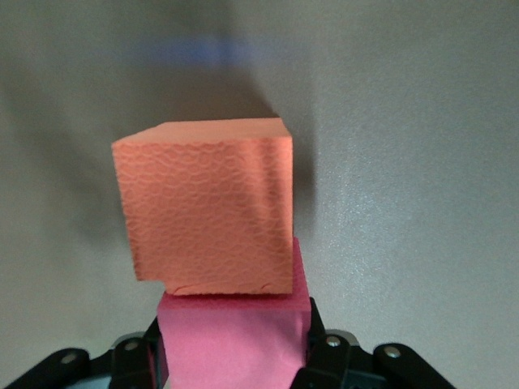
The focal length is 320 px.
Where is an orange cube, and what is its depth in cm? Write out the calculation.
Location: (206, 185)
Edge pixels: (123, 209), (292, 205)
Span in the image = sqrt((292 - 123)^2 + (209 - 205)^2) = 169 px
Physical span ≈ 5.8 cm
Distance = focal length * physical span / span in the image = 320 * 5.8 / 169 = 11.0 cm
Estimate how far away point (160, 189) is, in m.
0.106
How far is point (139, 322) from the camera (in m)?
0.200
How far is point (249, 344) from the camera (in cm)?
11.9
